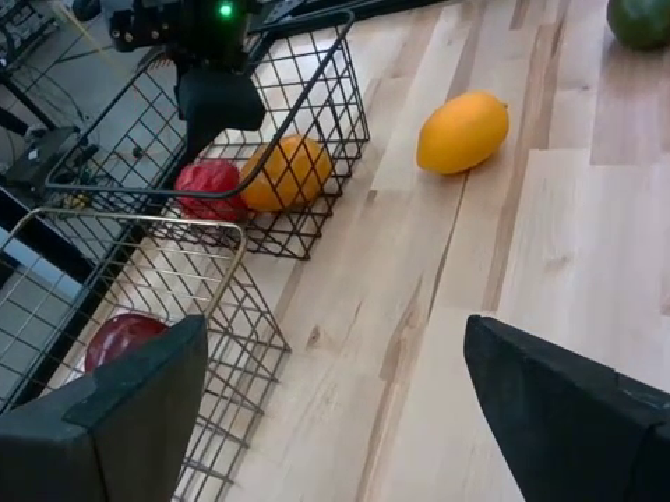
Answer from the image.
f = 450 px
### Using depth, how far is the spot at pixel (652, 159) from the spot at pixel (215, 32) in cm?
About 33.6cm, straight-line.

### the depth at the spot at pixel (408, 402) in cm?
Depth: 29.8cm.

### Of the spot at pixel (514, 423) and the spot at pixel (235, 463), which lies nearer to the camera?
The spot at pixel (514, 423) sits closer.

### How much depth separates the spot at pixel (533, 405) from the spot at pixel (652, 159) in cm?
25.8cm, approximately.

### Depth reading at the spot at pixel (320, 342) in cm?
35.0cm from the camera.

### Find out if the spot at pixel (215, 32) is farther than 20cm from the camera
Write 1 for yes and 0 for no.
1

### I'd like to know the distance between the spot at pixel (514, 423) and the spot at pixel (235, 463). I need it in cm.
About 27.4cm, straight-line.

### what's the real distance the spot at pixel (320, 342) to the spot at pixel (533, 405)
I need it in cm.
It's about 27.4cm.

